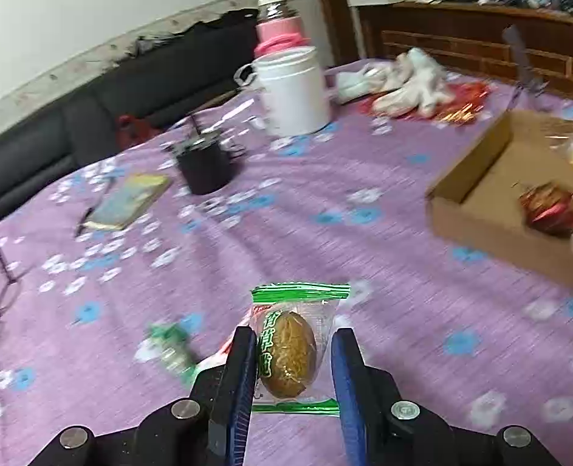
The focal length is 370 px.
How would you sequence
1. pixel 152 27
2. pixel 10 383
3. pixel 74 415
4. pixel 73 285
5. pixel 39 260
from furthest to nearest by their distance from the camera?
pixel 152 27
pixel 39 260
pixel 73 285
pixel 10 383
pixel 74 415

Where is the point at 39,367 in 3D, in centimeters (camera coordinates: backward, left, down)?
(-24.8, 20.7, 11.1)

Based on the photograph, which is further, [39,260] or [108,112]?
[108,112]

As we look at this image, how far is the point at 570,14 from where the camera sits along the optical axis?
640 millimetres

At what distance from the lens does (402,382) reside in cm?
18.5

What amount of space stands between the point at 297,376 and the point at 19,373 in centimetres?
28.0

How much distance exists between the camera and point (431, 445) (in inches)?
2.47

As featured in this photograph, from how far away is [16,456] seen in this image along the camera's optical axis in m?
0.179

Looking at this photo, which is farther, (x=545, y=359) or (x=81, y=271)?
(x=81, y=271)

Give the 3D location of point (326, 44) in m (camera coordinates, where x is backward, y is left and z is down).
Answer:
(-1.759, -0.205, -0.978)

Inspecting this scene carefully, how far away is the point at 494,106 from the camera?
0.416m

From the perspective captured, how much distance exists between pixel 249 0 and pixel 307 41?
4.380ft

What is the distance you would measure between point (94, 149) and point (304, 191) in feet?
3.829

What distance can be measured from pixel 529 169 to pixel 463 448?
33.0 centimetres

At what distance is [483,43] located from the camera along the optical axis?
0.895 m

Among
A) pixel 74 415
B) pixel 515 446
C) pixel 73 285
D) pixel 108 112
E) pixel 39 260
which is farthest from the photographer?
pixel 108 112

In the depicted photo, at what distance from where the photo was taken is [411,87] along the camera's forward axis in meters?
0.470

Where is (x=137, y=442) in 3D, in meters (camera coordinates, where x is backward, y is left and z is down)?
(-0.064, 0.031, 0.043)

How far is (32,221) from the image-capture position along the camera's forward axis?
1.618ft

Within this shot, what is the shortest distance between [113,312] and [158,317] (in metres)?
0.048

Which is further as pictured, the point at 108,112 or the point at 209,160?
the point at 108,112

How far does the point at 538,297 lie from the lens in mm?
200

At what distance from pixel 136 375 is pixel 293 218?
0.183 m
